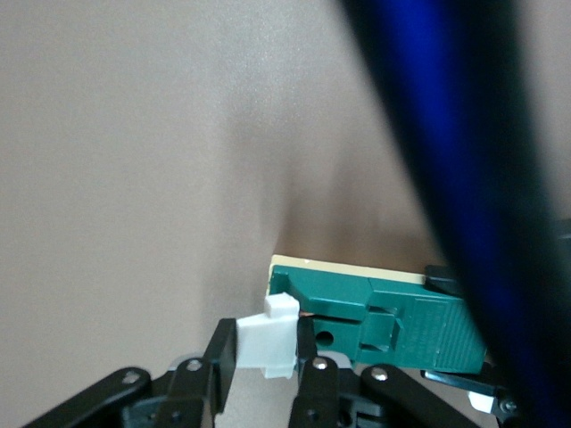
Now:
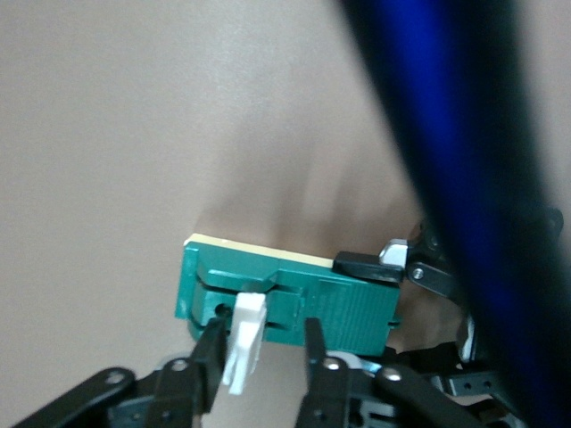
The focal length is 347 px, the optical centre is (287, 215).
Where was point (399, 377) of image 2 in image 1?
on the gripper
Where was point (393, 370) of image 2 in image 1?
on the gripper
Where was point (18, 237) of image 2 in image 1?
[100, 265]
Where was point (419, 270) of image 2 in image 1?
hidden
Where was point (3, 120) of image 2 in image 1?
[80, 152]
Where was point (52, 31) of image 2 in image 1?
[124, 59]
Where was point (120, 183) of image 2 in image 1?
[198, 207]
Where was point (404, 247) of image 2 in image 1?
hidden
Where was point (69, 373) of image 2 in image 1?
hidden
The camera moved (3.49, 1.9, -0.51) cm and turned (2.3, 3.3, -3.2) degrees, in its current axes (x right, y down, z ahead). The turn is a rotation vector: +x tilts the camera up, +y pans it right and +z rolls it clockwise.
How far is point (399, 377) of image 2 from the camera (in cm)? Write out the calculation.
In image 1: it moves with the camera, so can't triangulate
Depth by eye ≈ 10.6 cm
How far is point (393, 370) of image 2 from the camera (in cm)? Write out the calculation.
In image 1: it moves with the camera, so can't triangulate
Depth by eye ≈ 11.0 cm
